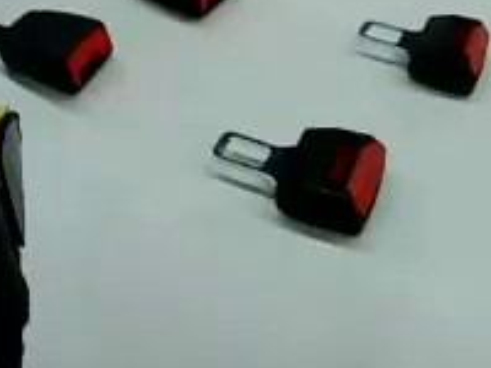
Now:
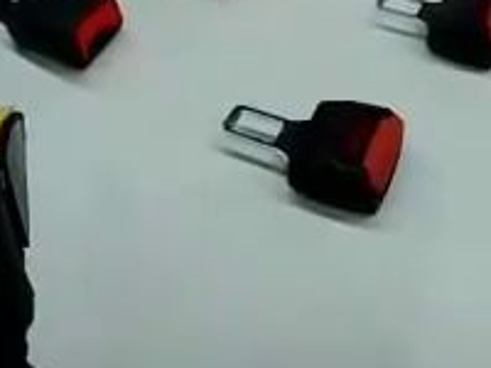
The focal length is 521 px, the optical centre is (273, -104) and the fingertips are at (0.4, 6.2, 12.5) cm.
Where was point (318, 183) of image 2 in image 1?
[304, 206]
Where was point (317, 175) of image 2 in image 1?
[304, 199]
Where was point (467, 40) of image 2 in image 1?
[447, 68]
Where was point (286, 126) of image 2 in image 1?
[273, 152]
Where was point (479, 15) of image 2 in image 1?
[459, 44]
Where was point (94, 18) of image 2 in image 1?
[85, 45]
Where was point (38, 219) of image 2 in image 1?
[32, 224]
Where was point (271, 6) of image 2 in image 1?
[257, 34]
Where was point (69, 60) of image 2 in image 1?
[61, 85]
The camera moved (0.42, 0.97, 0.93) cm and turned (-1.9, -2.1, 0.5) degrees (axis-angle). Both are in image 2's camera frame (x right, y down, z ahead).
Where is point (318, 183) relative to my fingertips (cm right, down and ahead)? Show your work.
Same point in image 1: (304, 206)
Lens distortion: too large to triangulate
Estimated depth: about 21.3 cm
Right of the camera: about 2.1 cm
Down from the camera: about 13.2 cm
Offset = (right, down, depth) - fingertips = (2.1, 13.2, 21.3) - (0.4, 6.2, 12.5) = (1.7, 7.0, 8.8) cm
Between the fingers? no
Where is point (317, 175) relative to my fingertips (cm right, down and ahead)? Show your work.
Same point in image 1: (304, 199)
Lens distortion: too large to triangulate
Estimated depth: about 21.1 cm
Right of the camera: about 2.0 cm
Down from the camera: about 12.6 cm
Offset = (right, down, depth) - fingertips = (2.0, 12.6, 21.1) - (0.4, 6.2, 12.5) = (1.6, 6.4, 8.6) cm
Between the fingers? no
